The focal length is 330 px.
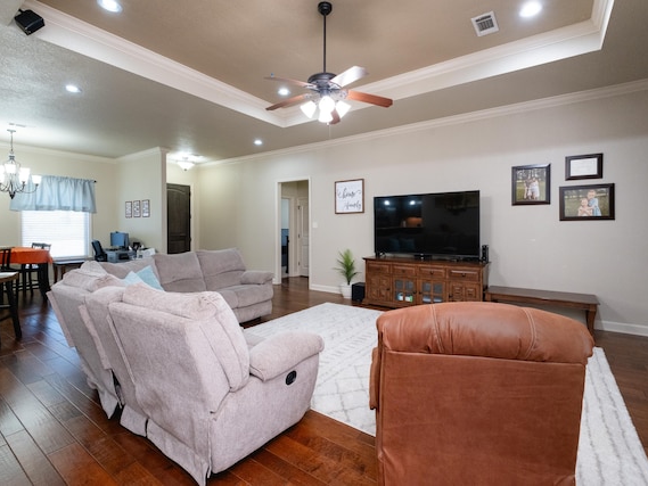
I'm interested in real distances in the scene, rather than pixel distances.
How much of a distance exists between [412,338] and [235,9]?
9.76 ft

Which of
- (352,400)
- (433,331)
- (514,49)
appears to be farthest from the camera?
(514,49)

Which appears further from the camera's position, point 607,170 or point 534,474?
point 607,170

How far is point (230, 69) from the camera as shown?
380cm

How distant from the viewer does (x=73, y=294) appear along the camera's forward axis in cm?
210

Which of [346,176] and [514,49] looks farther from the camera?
[346,176]

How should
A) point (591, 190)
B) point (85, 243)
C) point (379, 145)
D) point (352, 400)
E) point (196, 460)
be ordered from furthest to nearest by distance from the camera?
point (85, 243) > point (379, 145) > point (591, 190) > point (352, 400) > point (196, 460)

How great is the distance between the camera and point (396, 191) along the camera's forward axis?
5.34 metres

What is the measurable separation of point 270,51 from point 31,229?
6479 mm

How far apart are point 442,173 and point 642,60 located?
230 centimetres

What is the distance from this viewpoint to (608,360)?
3.01 meters

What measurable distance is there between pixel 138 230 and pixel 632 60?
8.21 m

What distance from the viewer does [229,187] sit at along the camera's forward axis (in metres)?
7.77

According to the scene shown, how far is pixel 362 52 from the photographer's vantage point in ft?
11.3

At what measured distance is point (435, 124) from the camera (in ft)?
16.1

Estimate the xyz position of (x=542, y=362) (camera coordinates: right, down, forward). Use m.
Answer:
(0.71, 0.39, 1.06)

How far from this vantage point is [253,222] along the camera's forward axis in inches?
289

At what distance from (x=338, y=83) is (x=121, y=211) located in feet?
22.7

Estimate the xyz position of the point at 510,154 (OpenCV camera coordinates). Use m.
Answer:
(2.49, -1.19, 4.37)

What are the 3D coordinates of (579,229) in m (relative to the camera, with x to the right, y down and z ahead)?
(3.09, -0.17, 3.97)

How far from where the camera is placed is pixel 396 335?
1132mm

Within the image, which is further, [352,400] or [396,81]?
[396,81]

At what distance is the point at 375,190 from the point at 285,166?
2.16 meters
